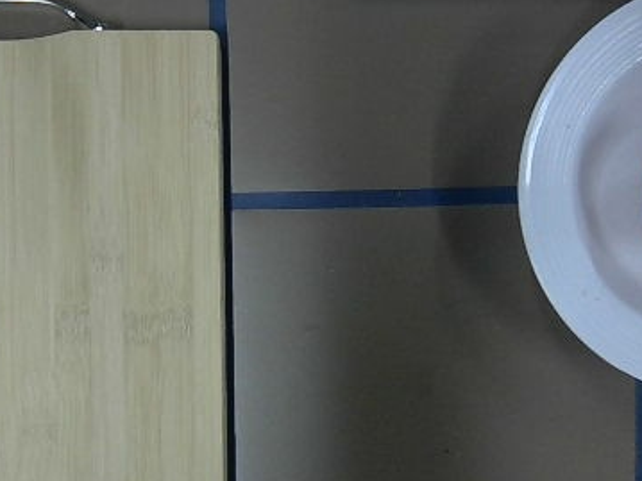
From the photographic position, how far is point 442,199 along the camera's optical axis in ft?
1.54

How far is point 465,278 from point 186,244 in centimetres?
15.9

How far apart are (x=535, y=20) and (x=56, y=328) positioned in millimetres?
317

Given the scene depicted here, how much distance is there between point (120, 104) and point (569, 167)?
0.802 feet

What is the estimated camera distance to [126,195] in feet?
1.48

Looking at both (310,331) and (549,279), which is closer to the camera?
(549,279)

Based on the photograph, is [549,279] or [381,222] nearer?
[549,279]

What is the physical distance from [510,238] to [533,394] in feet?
0.30

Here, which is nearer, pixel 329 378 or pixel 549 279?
pixel 549 279

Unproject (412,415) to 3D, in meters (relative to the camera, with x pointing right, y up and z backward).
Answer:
(0.052, -0.100, -0.478)

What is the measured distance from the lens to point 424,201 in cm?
46.9

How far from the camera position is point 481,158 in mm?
468

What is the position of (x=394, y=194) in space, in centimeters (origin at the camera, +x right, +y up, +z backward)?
(4.2, 2.6, -46.8)

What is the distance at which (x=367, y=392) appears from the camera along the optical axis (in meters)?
0.48

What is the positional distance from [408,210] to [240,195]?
9.6cm

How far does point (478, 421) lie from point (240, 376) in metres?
0.14

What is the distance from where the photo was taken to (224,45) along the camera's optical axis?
1.513 ft

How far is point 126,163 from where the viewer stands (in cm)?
45.0

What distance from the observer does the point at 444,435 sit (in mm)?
479

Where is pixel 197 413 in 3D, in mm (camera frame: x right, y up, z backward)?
(-69, -97, -466)

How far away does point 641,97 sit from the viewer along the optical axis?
450 millimetres
